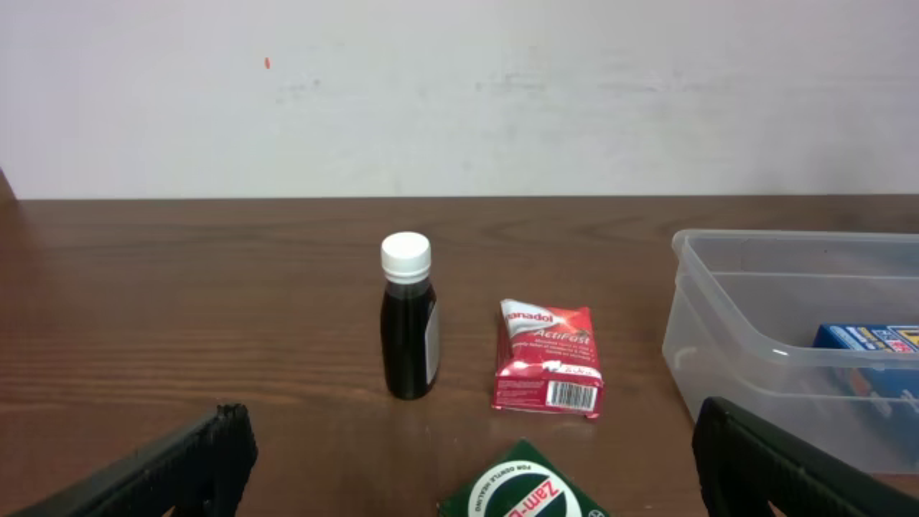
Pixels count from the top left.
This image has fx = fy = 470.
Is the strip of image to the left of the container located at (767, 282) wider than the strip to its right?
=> yes
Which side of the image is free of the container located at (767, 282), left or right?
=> left
